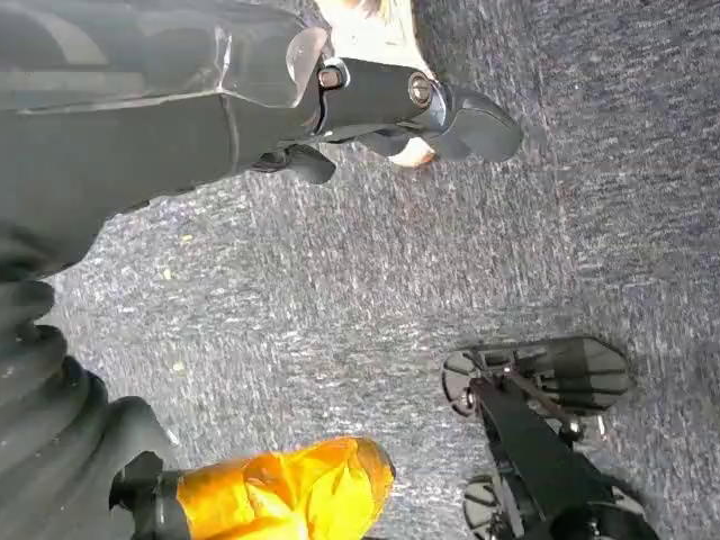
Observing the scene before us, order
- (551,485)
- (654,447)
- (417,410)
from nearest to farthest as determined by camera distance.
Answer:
1. (551,485)
2. (654,447)
3. (417,410)

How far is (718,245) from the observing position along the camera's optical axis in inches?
19.76

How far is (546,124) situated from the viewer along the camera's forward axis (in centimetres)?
57.4

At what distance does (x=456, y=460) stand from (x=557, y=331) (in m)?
0.25

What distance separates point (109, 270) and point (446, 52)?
787 millimetres

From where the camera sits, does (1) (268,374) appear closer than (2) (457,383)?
No

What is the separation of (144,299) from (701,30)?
975 mm

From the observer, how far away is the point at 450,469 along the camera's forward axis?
0.70m

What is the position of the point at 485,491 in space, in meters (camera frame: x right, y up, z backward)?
(0.175, -0.309, -0.658)

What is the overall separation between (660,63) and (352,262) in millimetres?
463

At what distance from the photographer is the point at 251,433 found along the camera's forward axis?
2.881 ft

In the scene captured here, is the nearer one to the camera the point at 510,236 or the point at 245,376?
the point at 510,236

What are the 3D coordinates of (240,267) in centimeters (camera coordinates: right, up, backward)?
(-20.3, 0.5, -84.0)

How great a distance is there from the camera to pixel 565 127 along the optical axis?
0.56m

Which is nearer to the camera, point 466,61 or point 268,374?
point 466,61

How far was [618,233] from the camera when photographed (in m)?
0.55

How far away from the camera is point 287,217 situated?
0.78m

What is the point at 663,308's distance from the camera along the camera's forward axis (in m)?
0.54

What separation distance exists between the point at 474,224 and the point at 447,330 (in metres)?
0.15

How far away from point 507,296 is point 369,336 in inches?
8.70

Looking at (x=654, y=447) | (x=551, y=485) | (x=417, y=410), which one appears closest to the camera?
(x=551, y=485)

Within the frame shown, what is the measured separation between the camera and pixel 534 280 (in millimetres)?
603

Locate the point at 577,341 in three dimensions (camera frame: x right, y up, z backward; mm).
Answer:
(266, -87, -570)
